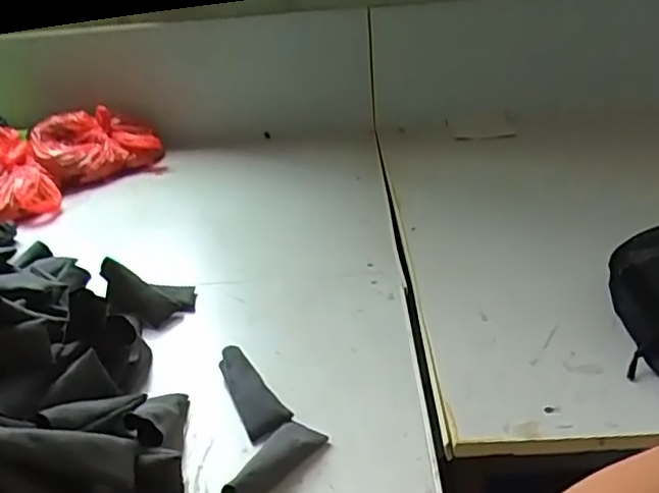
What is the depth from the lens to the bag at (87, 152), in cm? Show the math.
Edges: (38, 162), (148, 127)
Actual span across the line of sight ≈ 20.2 cm
Span in pixels = √((148 − 38)² + (162 − 127)²) = 115 px
Focal length ≈ 630 px
Distance from the camera = focal length × actual span ÷ span in pixels = 630 × 20.2 ÷ 115 = 110.7 cm
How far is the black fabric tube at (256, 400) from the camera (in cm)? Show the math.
Edges: (221, 351), (275, 430)
Actual span across the line of sight ≈ 9.1 cm
Span in pixels = √((275 − 221)² + (430 − 351)²) = 96 px
Distance from the camera = focal length × actual span ÷ span in pixels = 630 × 9.1 ÷ 96 = 59.7 cm
